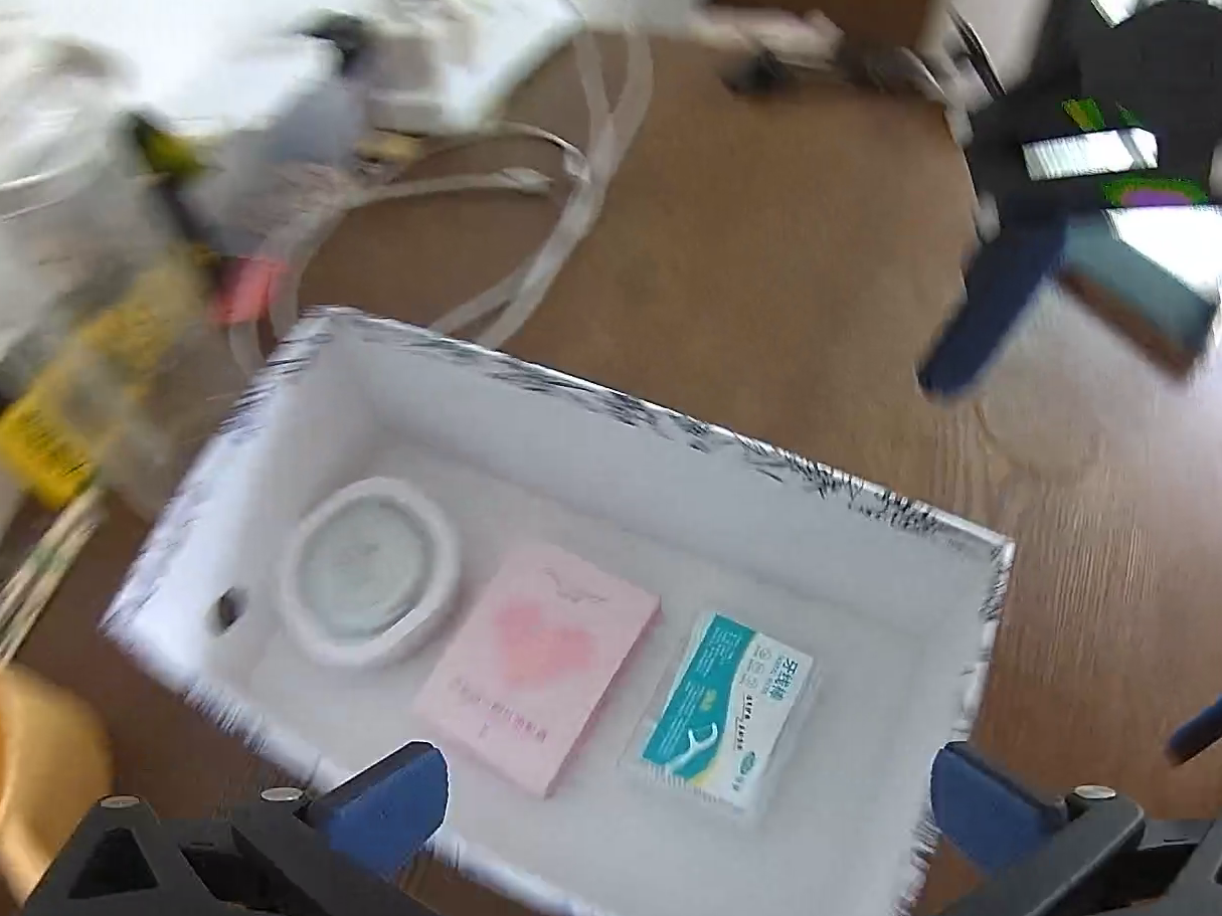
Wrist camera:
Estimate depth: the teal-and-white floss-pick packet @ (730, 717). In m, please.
From the lens, the teal-and-white floss-pick packet @ (730, 717) is about 0.27 metres away.
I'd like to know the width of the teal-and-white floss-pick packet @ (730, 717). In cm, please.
The teal-and-white floss-pick packet @ (730, 717) is roughly 4 centimetres across.
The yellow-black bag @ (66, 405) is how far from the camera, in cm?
The distance between the lens and the yellow-black bag @ (66, 405) is 23 centimetres.
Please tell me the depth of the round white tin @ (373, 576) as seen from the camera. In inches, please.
The range from the camera to the round white tin @ (373, 576) is 11 inches.
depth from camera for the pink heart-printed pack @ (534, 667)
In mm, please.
The range from the camera to the pink heart-printed pack @ (534, 667) is 267 millimetres.
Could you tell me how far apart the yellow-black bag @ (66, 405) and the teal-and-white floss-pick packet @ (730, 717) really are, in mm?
The straight-line distance between the yellow-black bag @ (66, 405) and the teal-and-white floss-pick packet @ (730, 717) is 304 millimetres.
